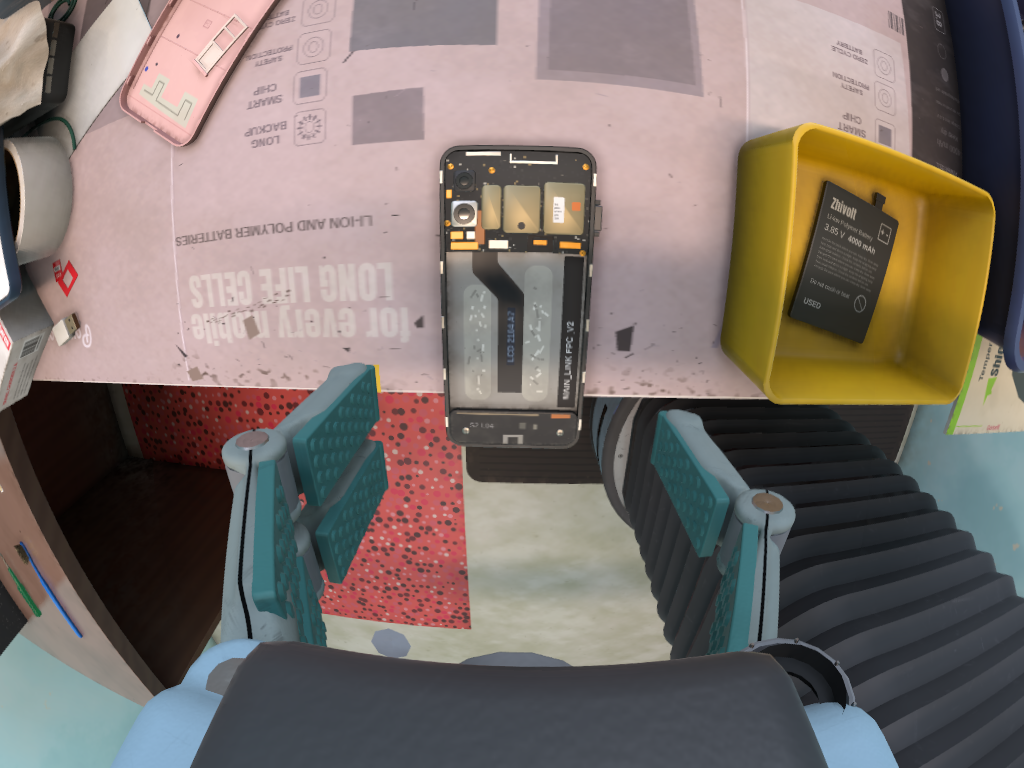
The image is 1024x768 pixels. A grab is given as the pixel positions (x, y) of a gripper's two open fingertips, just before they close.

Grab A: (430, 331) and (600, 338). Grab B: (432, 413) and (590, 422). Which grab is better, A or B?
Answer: A

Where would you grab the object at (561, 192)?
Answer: [[424, 303], [607, 306]]

